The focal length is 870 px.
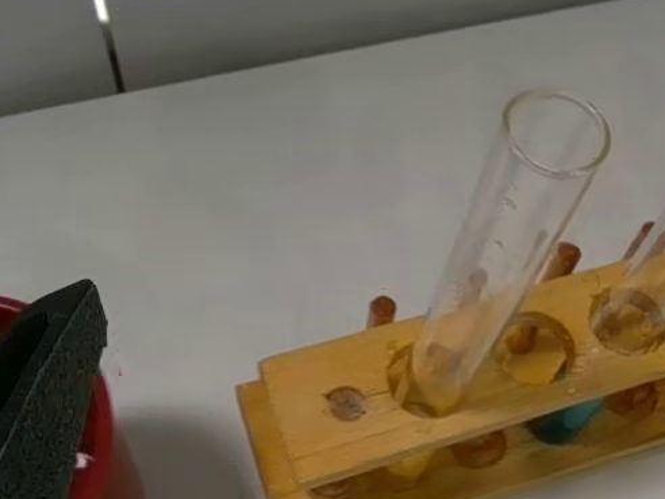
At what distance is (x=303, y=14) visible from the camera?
40.6 cm

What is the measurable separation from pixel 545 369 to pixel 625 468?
0.099 meters

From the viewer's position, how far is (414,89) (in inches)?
15.94

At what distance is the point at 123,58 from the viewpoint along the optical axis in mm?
397

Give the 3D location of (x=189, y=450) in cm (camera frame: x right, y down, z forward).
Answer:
(-5.0, 7.2, 30.7)

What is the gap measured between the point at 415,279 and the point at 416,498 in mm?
95

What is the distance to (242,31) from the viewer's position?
40.4cm

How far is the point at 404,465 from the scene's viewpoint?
28.1cm

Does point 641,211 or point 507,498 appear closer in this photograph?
point 507,498

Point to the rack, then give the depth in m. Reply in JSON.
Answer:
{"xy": [380, 426], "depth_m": 0.219}

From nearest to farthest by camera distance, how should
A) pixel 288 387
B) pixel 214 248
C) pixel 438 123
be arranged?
pixel 288 387 < pixel 214 248 < pixel 438 123

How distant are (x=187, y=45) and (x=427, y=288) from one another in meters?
0.157

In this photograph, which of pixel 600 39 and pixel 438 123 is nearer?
pixel 438 123

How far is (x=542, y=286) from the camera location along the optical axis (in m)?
0.242

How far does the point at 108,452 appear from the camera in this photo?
218 millimetres

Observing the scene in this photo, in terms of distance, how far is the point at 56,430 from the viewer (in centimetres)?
10.6

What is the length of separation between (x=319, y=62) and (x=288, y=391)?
22.5 centimetres

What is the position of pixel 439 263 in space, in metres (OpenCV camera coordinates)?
(0.044, 0.006, 0.353)
